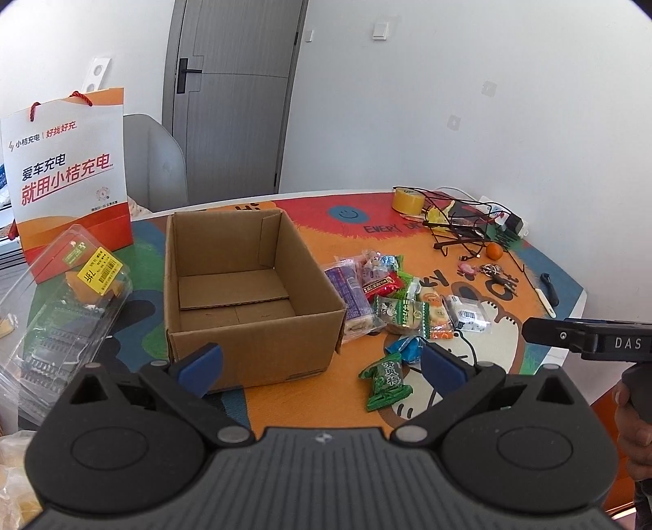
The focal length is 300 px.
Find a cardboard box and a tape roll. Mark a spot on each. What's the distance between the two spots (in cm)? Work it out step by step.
Cardboard box: pixel (245, 285), depth: about 40.0 cm
Tape roll: pixel (408, 201), depth: about 71.4 cm
Gap across the image: about 37.0 cm
Depth gap = 71.4 - 40.0 = 31.4 cm
Total distance = sqrt(gap across the image^2 + depth gap^2) = sqrt(37.0^2 + 31.4^2) = 48.5 cm
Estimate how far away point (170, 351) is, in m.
0.21
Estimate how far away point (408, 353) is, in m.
0.33
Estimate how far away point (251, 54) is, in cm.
153.1
